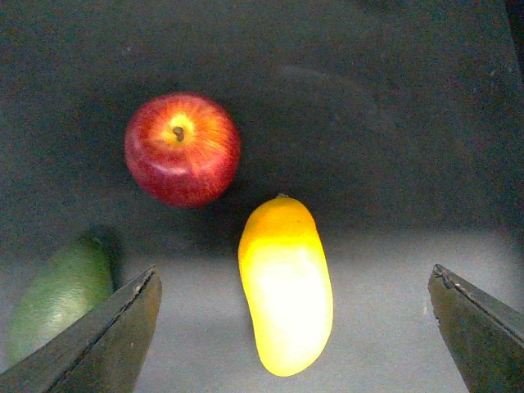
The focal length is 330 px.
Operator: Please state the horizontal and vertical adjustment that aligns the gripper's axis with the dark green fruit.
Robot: left: 131 mm, down: 77 mm
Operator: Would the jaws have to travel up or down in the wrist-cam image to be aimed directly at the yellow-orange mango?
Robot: down
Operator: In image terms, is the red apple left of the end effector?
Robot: yes
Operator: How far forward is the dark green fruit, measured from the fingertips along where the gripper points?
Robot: 64 mm
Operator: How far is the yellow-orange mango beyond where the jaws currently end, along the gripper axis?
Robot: 72 mm
